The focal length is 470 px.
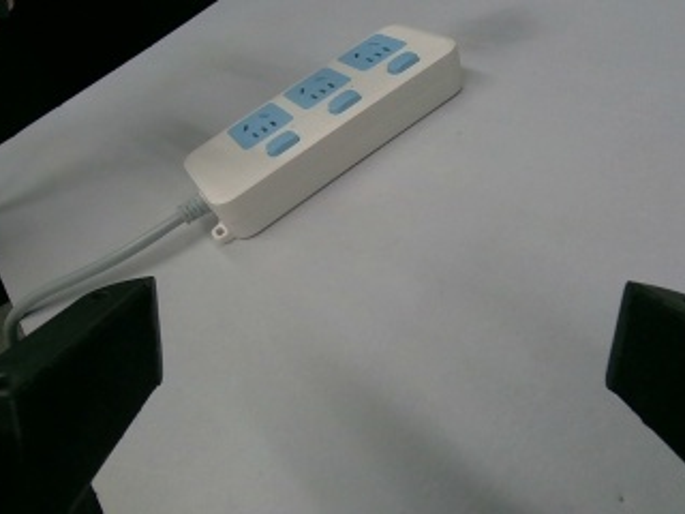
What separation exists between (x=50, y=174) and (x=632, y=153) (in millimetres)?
448

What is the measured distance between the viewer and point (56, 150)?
0.450 metres

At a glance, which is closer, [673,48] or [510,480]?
[510,480]

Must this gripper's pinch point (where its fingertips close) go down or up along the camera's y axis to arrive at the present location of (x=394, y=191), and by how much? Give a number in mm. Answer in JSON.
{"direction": "up", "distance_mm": 40}

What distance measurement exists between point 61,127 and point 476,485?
52.7 cm

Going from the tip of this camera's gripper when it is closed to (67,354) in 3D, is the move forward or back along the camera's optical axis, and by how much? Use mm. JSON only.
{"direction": "back", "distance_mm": 50}

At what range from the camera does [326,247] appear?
234 millimetres

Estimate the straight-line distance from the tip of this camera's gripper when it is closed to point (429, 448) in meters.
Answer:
0.076

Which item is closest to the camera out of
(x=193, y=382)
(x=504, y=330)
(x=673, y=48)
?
(x=504, y=330)

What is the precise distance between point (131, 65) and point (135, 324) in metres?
0.561

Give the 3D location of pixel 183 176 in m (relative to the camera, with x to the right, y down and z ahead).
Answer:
(-0.114, -0.057, 0.329)

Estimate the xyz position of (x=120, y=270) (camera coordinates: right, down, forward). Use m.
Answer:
(-0.136, 0.009, 0.282)

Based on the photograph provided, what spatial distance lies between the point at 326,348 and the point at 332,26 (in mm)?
315

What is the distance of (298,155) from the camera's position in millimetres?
242

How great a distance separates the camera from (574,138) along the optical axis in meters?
0.222

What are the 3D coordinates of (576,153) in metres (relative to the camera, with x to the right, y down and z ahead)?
(0.108, -0.048, 0.215)

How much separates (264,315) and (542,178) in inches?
5.62

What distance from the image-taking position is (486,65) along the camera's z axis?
0.283 meters

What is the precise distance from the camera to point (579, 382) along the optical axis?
153 millimetres

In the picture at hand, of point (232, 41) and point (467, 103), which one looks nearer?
point (467, 103)

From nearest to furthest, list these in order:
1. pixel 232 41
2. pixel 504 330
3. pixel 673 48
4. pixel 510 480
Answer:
pixel 510 480 → pixel 504 330 → pixel 673 48 → pixel 232 41

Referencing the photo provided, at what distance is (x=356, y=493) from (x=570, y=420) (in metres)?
0.073

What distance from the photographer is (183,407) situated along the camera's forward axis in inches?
7.95

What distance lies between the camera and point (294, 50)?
1.308 feet

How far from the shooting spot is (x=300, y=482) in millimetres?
164

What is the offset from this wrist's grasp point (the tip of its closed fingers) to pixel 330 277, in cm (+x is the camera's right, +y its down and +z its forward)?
(-1.3, 0.3, 10.8)

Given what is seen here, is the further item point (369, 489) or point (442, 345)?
point (442, 345)
